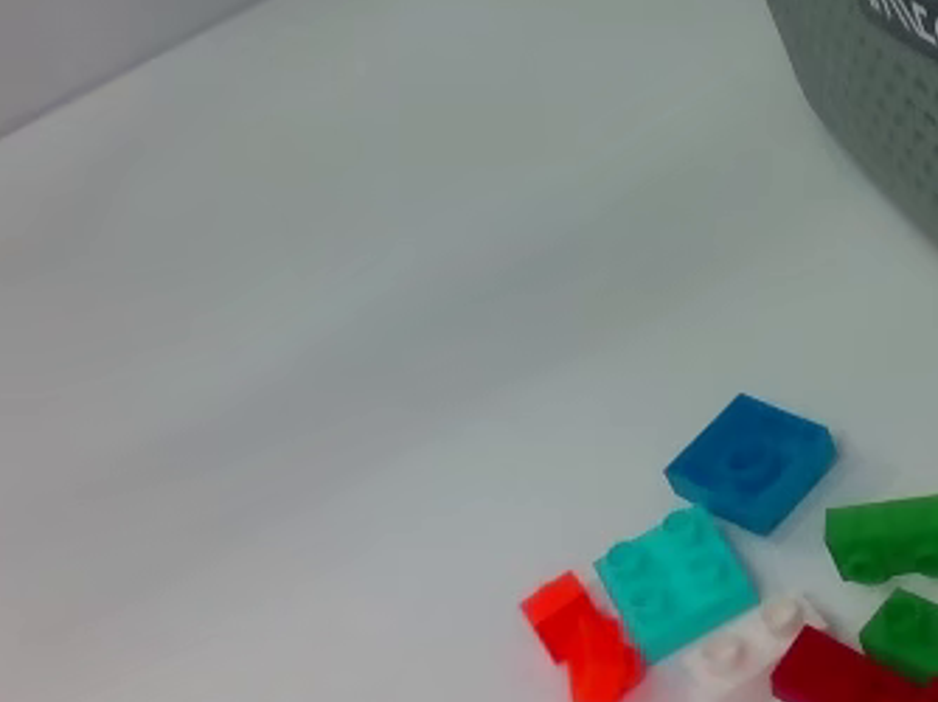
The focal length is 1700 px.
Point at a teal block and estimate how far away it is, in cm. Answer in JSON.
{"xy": [675, 579], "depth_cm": 41.4}
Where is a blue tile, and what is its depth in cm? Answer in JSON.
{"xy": [751, 467], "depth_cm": 43.8}
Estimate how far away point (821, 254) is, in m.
0.504
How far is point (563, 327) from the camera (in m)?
0.525
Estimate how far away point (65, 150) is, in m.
0.758
